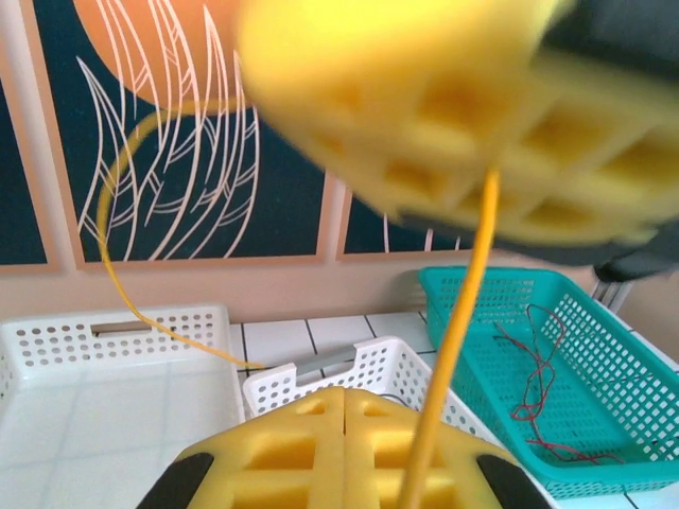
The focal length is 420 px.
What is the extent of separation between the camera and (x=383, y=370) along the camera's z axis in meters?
0.54

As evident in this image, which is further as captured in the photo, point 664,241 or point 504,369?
point 504,369

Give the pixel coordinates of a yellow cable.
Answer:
(456, 319)

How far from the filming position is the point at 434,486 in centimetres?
6.0

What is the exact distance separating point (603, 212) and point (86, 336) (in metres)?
0.57

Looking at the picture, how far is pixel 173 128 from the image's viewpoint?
0.48m

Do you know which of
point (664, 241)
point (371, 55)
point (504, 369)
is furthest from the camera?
point (504, 369)

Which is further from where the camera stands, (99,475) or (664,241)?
(99,475)

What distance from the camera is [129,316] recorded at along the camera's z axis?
51.2 centimetres

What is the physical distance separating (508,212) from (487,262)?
705 millimetres

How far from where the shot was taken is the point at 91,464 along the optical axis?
0.42 meters

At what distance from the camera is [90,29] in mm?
416

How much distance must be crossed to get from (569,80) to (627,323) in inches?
38.26

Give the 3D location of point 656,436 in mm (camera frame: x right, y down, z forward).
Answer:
(384, 217, 501)

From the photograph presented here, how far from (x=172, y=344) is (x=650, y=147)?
22.45 inches

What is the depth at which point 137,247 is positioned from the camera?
1.789ft

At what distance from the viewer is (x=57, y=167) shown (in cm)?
47.1

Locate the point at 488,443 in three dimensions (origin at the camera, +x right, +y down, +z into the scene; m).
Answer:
(0.025, 0.030, 0.068)
